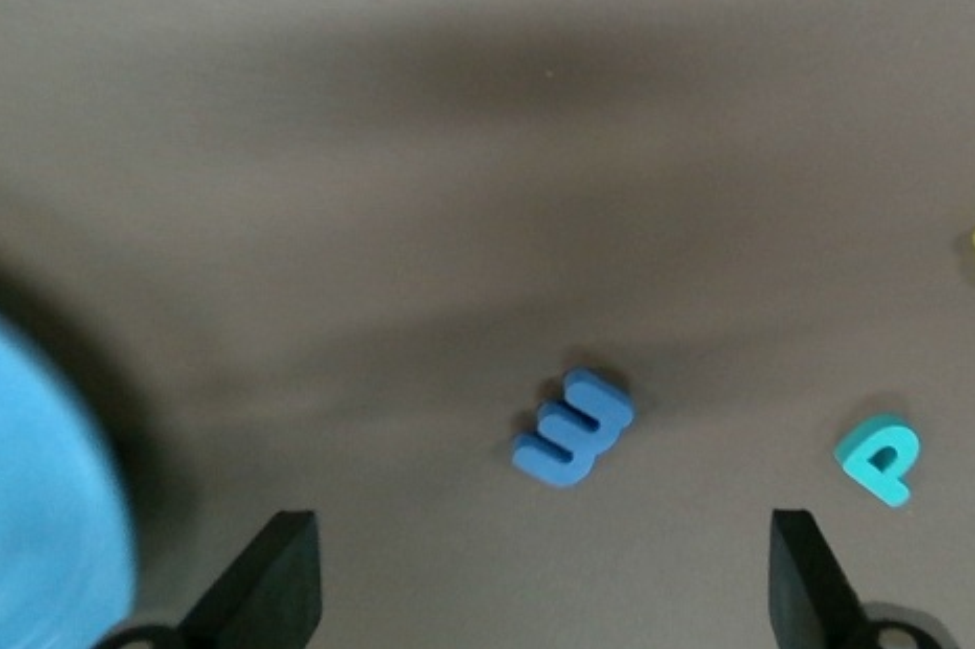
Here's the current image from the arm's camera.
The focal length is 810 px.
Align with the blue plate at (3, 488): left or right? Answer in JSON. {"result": "left"}
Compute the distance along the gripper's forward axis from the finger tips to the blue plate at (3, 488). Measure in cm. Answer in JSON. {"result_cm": 6.1}
